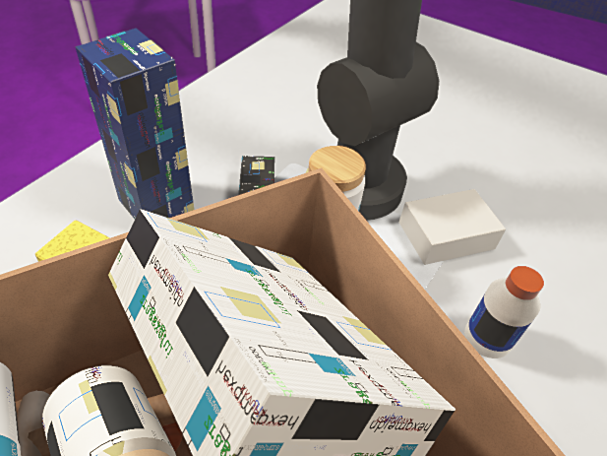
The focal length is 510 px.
- The box at 269,365 is it farther from camera than the jar at 110,452? Reply YES or NO.
- NO.
- The point at 473,211 is it farther from camera than the point at 446,377? Reply YES or NO.
- YES.
- The point at 108,100 is it farther from camera than the point at 548,106? Reply YES or NO.
- NO.
